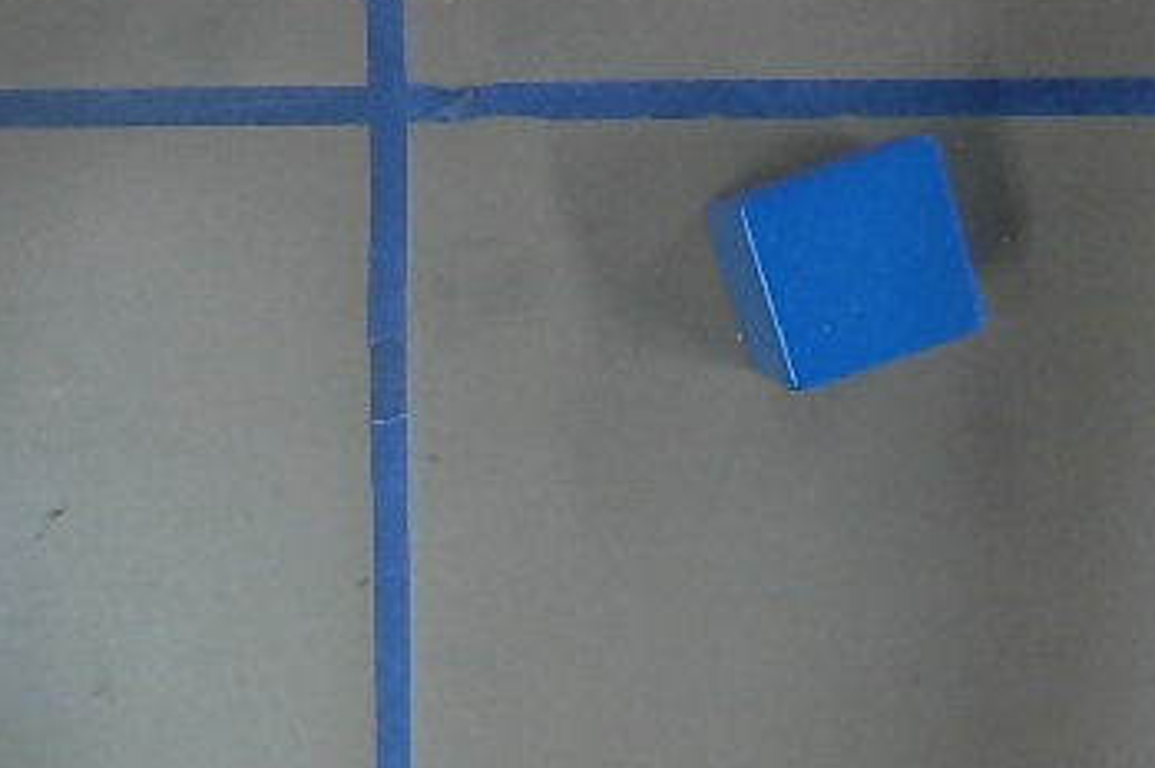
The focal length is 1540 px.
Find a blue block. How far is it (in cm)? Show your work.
Location: (845, 259)
Endpoints: (816, 171), (880, 363)
Apparent span = √((880 - 816)² + (363 - 171)²) = 202 px
Physical span ≈ 4.8 cm
Depth = focal length × physical span / apparent span = 1540 × 4.8 / 202 = 36.6 cm
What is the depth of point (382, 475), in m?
0.428
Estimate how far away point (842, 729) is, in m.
0.446
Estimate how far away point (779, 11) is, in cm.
40.2
